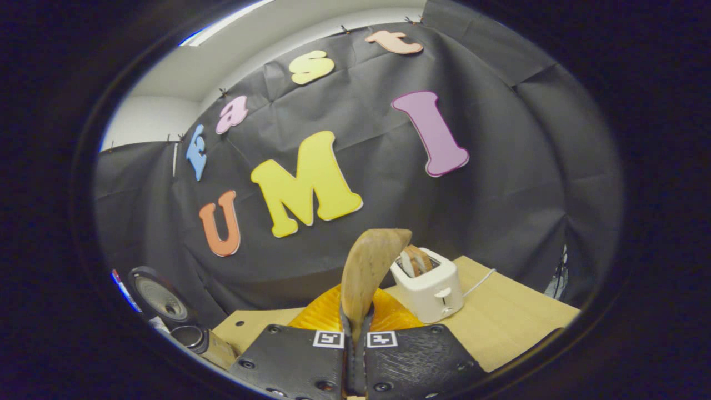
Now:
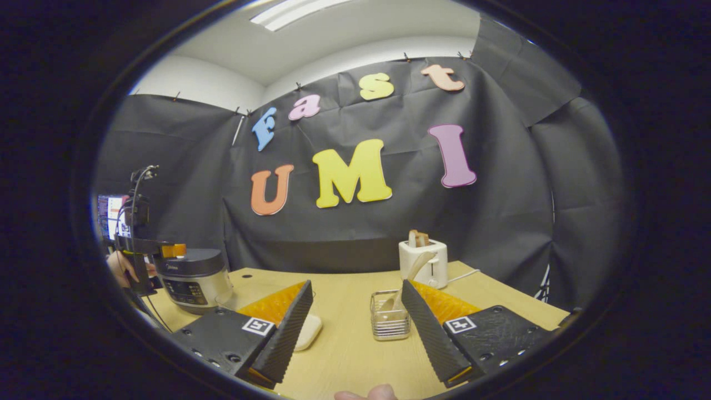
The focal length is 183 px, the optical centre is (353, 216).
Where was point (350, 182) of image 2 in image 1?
[303, 198]
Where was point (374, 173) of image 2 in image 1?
[331, 178]
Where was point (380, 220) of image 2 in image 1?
[359, 238]
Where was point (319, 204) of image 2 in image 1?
[276, 233]
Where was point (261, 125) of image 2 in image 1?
[193, 149]
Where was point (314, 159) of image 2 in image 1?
[253, 177]
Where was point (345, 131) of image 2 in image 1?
[281, 131]
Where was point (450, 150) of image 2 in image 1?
[427, 124]
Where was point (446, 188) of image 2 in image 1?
[433, 178]
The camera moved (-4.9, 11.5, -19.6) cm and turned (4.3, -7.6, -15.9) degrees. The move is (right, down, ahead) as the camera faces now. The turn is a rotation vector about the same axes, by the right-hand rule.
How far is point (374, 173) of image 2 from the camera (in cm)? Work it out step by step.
Same point in image 1: (331, 178)
Lens distortion: too large to triangulate
Depth by eye ≈ 77.2 cm
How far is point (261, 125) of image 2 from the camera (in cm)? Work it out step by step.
Same point in image 1: (193, 149)
Lens distortion: too large to triangulate
Depth by eye ≈ 110.8 cm
